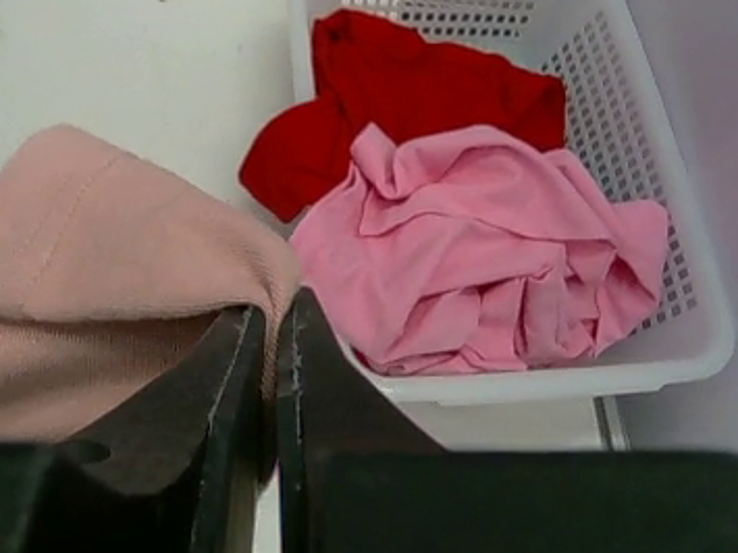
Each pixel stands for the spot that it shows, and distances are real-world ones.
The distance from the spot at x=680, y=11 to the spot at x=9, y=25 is 516mm.
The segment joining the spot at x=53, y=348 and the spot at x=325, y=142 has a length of 373mm.
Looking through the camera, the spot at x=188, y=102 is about 633mm away.
